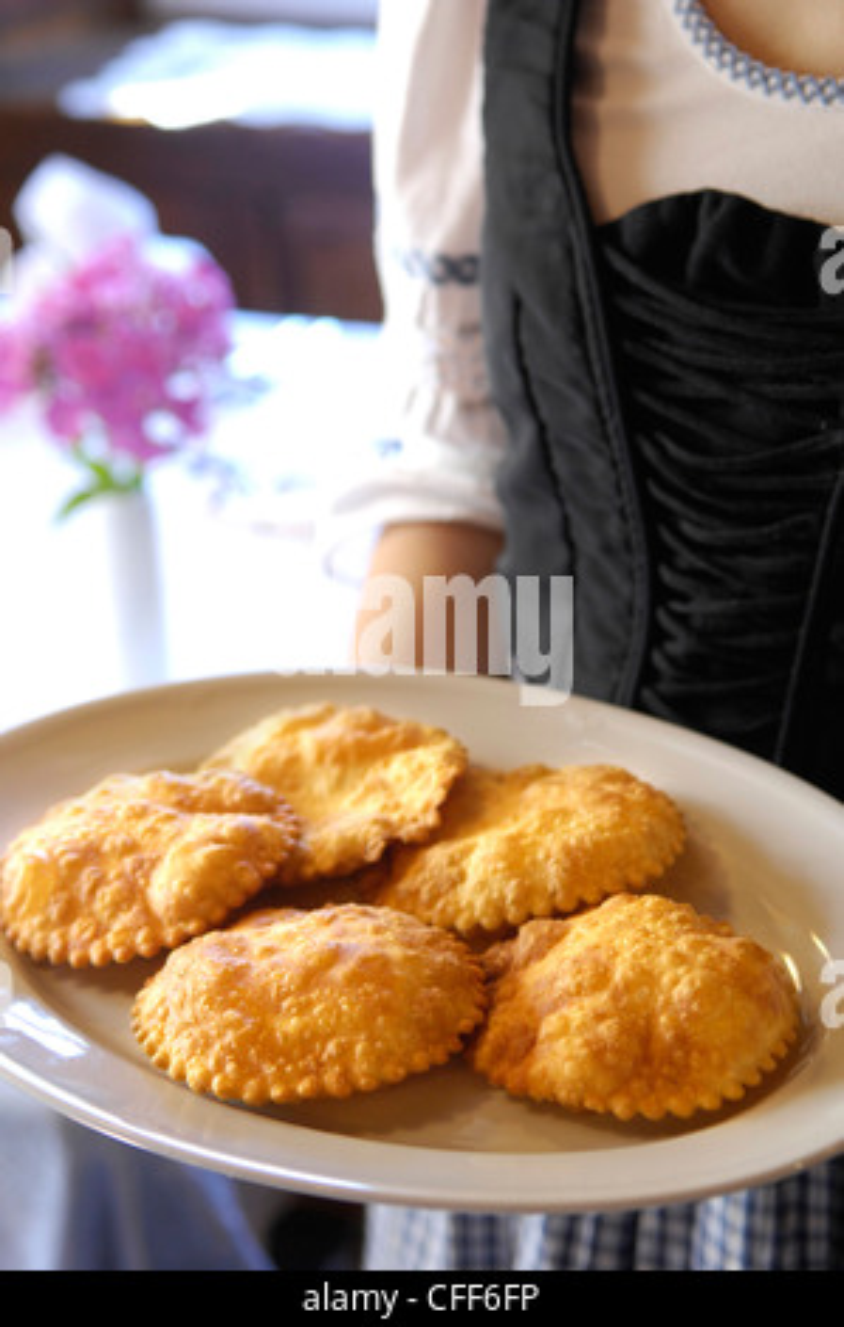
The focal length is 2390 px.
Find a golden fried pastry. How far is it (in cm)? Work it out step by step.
Location: (309, 1003)
Opposite edges: (134, 1023), (481, 983)
Size in pixels = √((481 - 134)² + (1023 - 983)²) = 349 px
True size ≈ 12.7 cm
Distance = focal length × true size / size in pixels = 2390 × 12.7 / 349 = 87.0 cm
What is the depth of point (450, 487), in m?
1.14
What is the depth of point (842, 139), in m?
0.96
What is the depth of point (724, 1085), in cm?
83.9
